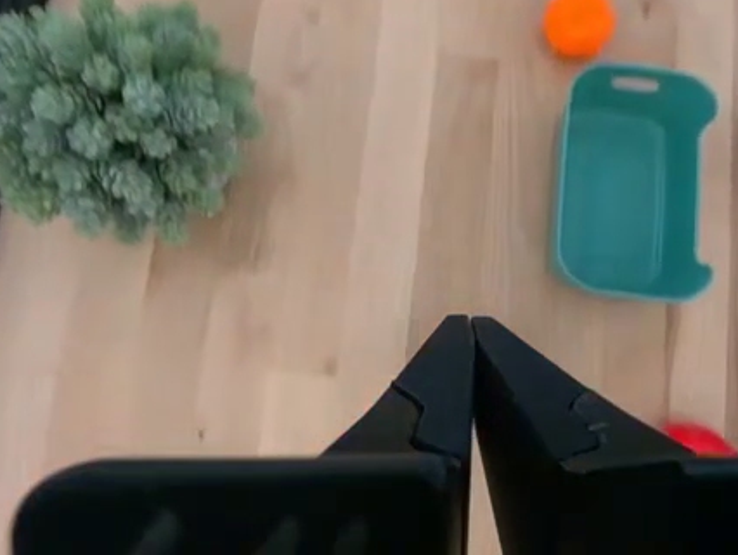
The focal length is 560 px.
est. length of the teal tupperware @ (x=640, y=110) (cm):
16
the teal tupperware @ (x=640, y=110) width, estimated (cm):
10
